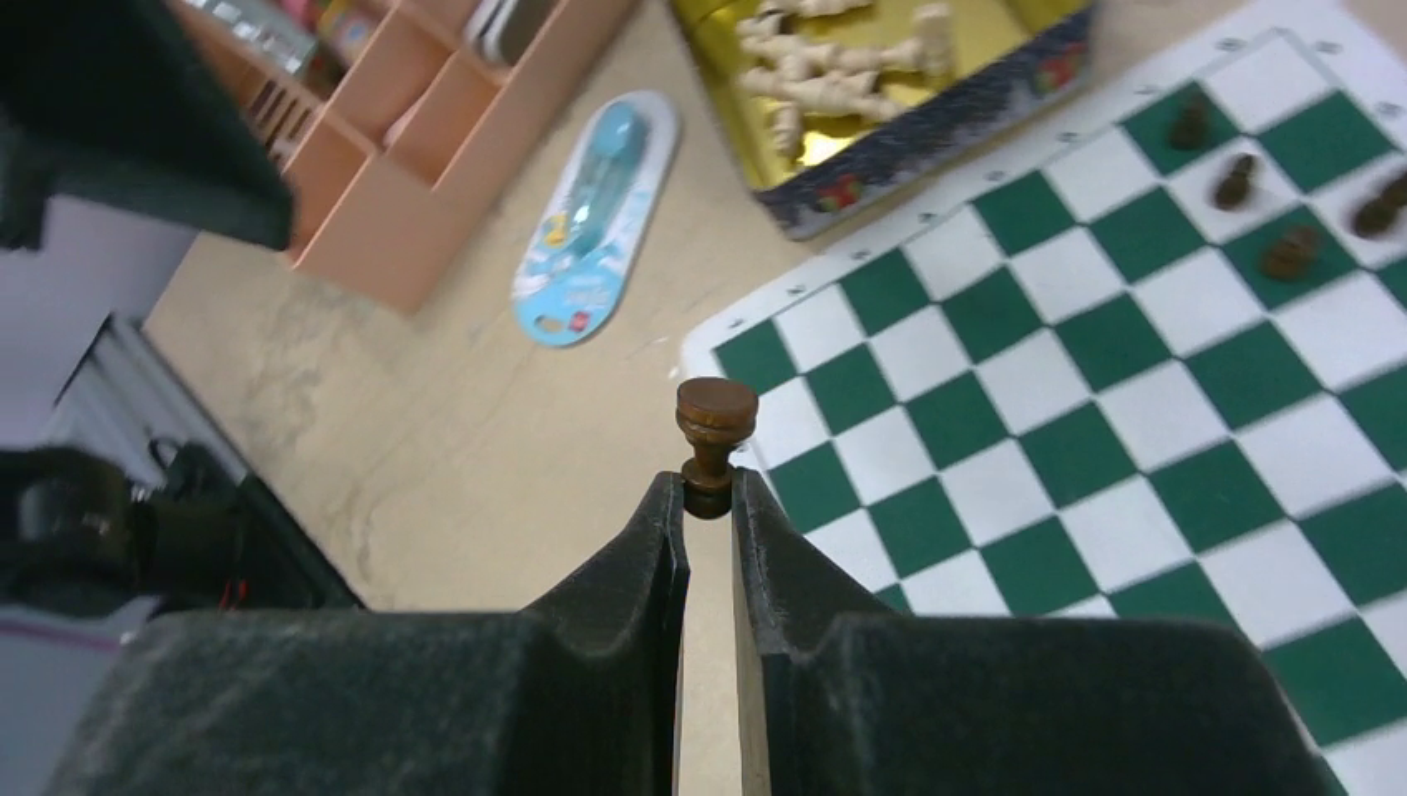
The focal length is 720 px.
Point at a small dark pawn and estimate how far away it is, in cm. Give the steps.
Position in the image: (1188, 125)
Edges: (1181, 148), (1205, 98)
Size in the image = √((1205 − 1181)² + (148 − 98)²) = 55 px
Real size ≈ 2.4 cm
Depth = focal length × real size ÷ size in the image = 720 × 2.4 ÷ 55 = 31.4 cm
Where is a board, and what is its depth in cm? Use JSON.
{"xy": [1082, 422], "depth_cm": 31.0}
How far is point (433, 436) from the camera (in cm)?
46.0
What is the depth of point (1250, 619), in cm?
27.2
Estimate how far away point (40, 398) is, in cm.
63.5
